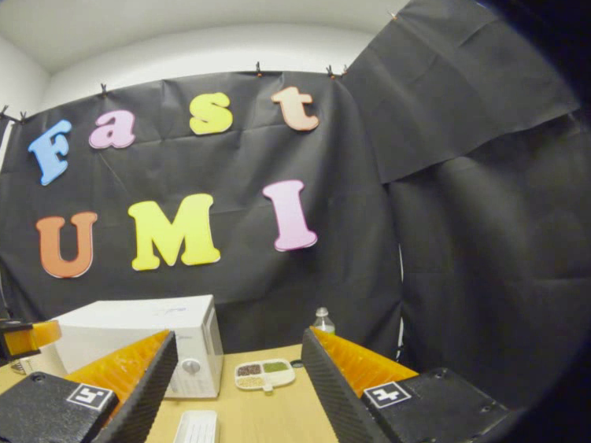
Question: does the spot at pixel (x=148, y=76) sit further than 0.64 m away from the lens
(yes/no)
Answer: yes

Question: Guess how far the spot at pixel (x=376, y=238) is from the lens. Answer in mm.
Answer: 1022

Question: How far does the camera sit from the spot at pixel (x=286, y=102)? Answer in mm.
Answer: 1105

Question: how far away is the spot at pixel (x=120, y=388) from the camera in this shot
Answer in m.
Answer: 0.062

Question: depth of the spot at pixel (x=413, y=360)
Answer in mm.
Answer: 850

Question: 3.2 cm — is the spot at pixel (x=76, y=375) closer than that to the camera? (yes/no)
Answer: no

